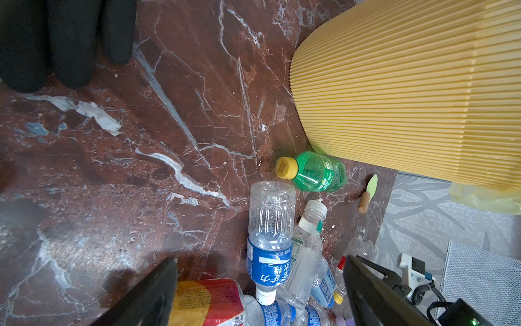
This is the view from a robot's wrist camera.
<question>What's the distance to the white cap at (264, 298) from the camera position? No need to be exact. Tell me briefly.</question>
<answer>Looks like 10 in.</answer>
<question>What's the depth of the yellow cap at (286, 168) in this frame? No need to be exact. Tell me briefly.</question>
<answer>Close to 10 in.</answer>
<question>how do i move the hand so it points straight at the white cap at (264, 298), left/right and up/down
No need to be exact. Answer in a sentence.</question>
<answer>You'd go 0 in to the right and 7 in down.</answer>
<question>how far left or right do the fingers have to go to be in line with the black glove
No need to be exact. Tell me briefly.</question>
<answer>5 in to the left or so.</answer>
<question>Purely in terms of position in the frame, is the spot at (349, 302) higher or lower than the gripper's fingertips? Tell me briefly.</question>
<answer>The spot at (349, 302) is lower in the frame.</answer>
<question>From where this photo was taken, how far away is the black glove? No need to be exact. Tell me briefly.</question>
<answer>Around 5 in.</answer>
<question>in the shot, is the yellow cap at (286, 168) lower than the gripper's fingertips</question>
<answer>No.</answer>
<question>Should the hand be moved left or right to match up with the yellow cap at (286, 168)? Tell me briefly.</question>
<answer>The yellow cap at (286, 168)? right.</answer>
